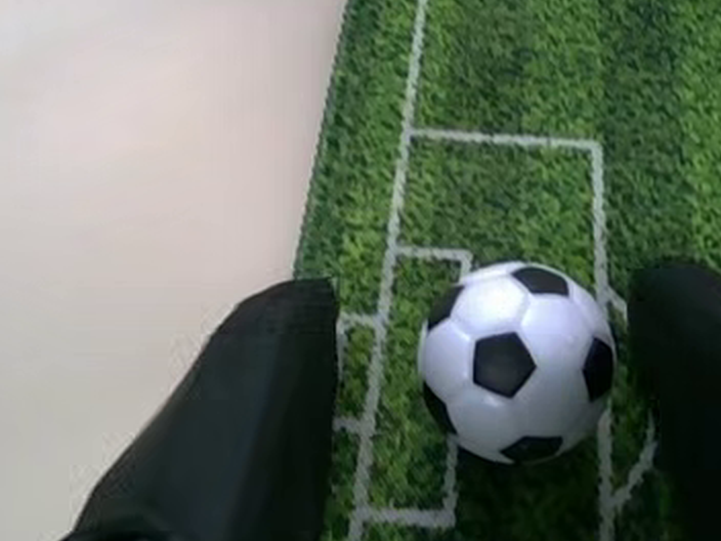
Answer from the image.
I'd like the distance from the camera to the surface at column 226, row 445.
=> 2.6 inches
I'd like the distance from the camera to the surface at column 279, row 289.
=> 3.5 inches
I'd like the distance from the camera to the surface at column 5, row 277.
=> 4.8 inches
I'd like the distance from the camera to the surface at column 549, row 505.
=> 3.7 inches
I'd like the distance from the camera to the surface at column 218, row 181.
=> 4.9 inches
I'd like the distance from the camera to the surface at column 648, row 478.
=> 3.7 inches
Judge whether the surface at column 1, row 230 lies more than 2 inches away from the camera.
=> Yes
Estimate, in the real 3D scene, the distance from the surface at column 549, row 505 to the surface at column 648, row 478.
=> 0.5 inches
